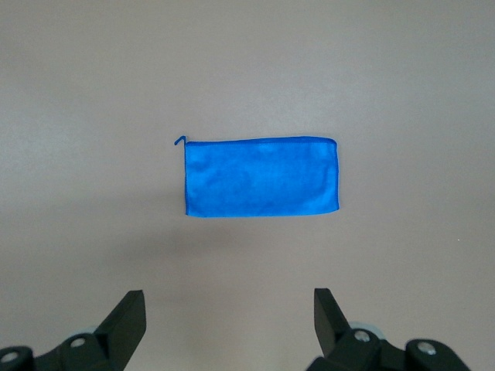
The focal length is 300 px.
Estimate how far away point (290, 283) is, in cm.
61.6
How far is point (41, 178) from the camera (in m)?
0.589
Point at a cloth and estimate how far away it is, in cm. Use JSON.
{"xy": [265, 177], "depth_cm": 58.7}
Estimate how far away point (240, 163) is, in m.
0.583
